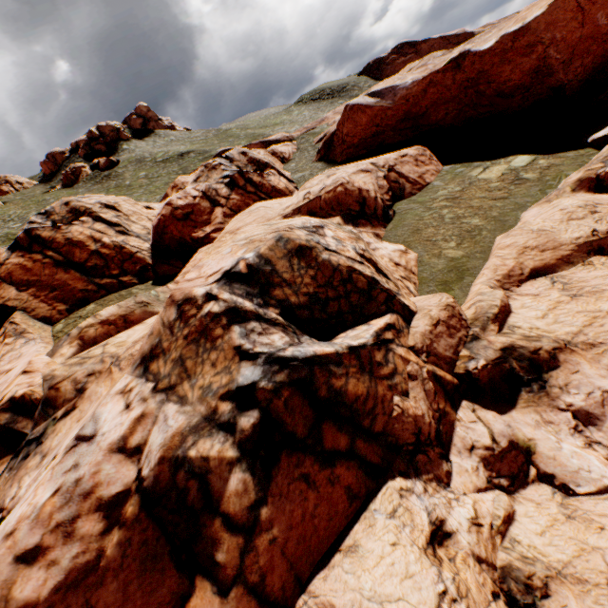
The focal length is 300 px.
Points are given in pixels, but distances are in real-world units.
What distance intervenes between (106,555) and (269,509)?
3217 millimetres

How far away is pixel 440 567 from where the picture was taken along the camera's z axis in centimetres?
603

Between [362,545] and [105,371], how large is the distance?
12.1m

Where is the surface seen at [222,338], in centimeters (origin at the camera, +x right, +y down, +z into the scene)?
(-217, 92, 811)

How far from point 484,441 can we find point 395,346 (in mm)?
3550

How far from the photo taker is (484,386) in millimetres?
9828

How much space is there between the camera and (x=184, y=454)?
660 cm

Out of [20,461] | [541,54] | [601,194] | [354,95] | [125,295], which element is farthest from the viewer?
[354,95]

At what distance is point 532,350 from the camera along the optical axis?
969 cm

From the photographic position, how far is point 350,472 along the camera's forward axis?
24.4 feet

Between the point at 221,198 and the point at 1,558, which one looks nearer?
the point at 1,558

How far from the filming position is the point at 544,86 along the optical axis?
28453 millimetres

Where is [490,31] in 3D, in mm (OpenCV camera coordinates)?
(29206, -42583, 47562)

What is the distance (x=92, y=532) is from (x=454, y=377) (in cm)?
1027

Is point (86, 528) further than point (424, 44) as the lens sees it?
No

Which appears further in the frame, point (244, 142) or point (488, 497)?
point (244, 142)

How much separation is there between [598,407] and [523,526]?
155 inches

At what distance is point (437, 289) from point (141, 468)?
563 inches

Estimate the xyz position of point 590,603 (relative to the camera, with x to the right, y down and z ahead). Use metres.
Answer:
(5.71, 5.97, 6.06)

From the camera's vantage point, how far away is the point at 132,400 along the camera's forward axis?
8.02 m

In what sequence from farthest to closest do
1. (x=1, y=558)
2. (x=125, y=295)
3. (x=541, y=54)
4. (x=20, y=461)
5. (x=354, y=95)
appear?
1. (x=354, y=95)
2. (x=541, y=54)
3. (x=125, y=295)
4. (x=20, y=461)
5. (x=1, y=558)

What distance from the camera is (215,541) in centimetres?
623

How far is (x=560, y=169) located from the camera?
21094 millimetres
